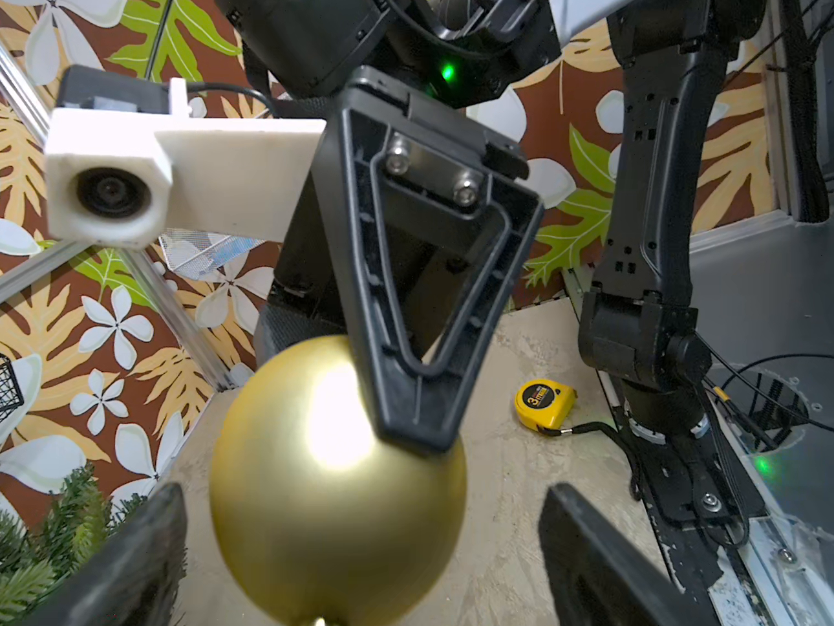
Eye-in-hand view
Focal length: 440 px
Q: Suppose a cable pulls the yellow tape measure and the gold bauble toward the lens at the same speed. Does the gold bauble arrive first?
A: Yes.
Q: If the yellow tape measure is dragged toward the gold bauble, which side of the yellow tape measure leads, right or left?
A: Left.
Q: A sideways reach starts at the gold bauble and ends at the yellow tape measure. Which image direction is that, right or left?
A: Right.
Q: If the yellow tape measure gets picked up only if it is not farther from the camera than the gold bauble, does the yellow tape measure get picked up?
A: No.
